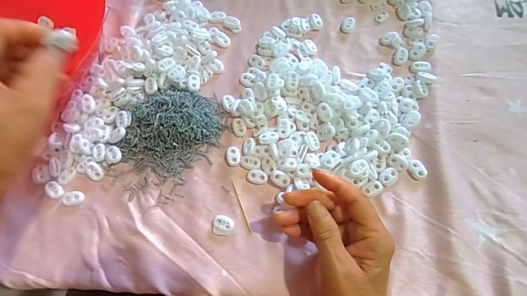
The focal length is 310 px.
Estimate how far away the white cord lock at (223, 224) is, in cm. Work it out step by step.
Edge pixels: (211, 225), (234, 225)
True span ≈ 2.3 cm
Span in the image = 234 - 211 = 23 px
Distance = focal length * true span / span in the image = 310 * 2.3 / 23 = 31.0 cm
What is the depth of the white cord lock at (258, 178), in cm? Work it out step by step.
Edge pixels: (246, 177), (268, 177)
True span ≈ 2.4 cm
Span in the image = 268 - 246 = 22 px
Distance = focal length * true span / span in the image = 310 * 2.4 / 22 = 33.8 cm
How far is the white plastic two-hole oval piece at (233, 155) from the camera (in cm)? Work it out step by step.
Edge pixels: (233, 146), (233, 166)
True span ≈ 2.3 cm
Span in the image = 166 - 146 = 20 px
Distance = focal length * true span / span in the image = 310 * 2.3 / 20 = 35.6 cm
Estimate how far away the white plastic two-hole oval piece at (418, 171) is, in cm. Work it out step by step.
Edge pixels: (417, 159), (417, 180)
True span ≈ 2.2 cm
Span in the image = 180 - 159 = 21 px
Distance = focal length * true span / span in the image = 310 * 2.2 / 21 = 32.5 cm
